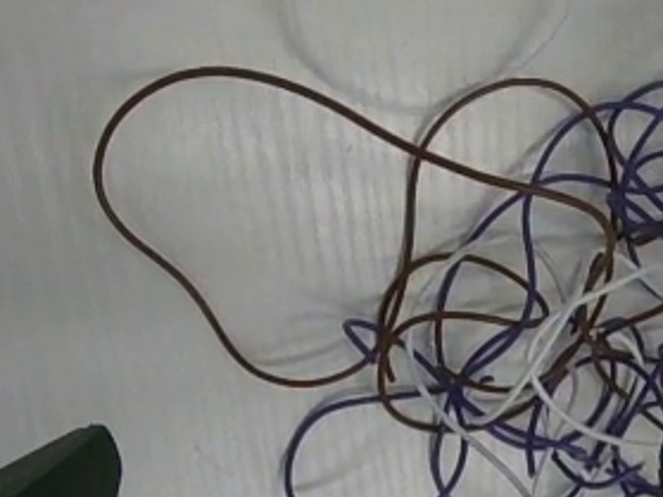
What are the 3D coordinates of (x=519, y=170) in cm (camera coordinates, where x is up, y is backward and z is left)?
(2.1, -25.0, -5.0)

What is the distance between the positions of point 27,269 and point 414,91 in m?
0.104

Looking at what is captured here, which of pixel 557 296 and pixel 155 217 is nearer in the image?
pixel 155 217

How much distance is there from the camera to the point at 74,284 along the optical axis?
22.8 cm

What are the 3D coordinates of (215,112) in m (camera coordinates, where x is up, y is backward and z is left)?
(0.032, -0.231, 0.028)

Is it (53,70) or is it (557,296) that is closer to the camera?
(53,70)

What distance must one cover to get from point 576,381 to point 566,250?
0.125 ft

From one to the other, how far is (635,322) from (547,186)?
47 millimetres

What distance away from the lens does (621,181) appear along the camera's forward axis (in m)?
0.256

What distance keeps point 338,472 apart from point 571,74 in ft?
0.405

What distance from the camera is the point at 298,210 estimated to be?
238mm

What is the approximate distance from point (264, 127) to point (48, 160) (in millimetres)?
51

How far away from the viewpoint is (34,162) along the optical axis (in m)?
0.223

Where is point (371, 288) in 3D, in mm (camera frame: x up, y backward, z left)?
(-11, -245, -11)

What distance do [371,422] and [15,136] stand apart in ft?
0.371

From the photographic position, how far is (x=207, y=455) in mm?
240

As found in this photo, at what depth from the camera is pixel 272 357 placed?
0.241 metres

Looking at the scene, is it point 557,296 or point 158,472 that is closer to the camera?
point 158,472

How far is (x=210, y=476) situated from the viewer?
0.240m

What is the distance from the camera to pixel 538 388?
25.6 cm

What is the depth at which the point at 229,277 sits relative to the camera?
0.236 metres
